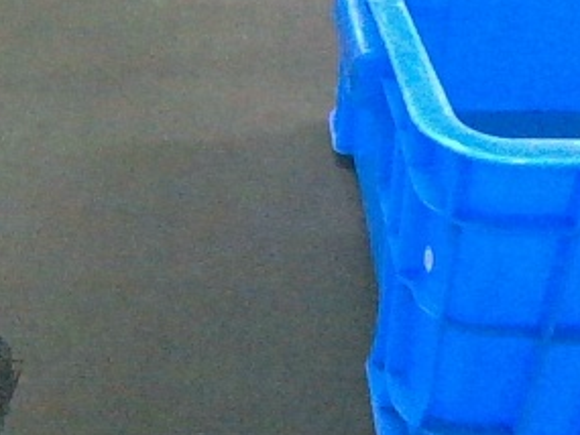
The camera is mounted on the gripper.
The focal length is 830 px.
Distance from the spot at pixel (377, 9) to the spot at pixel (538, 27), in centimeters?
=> Approximately 26.1 centimeters.
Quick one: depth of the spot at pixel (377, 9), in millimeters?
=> Somewhere near 343 millimeters.
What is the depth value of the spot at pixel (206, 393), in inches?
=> Depth: 15.2 inches.
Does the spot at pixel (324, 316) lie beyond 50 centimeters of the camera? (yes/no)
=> no
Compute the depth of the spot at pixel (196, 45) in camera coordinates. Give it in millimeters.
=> Around 725 millimeters.
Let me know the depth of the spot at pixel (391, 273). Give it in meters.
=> 0.335 meters.
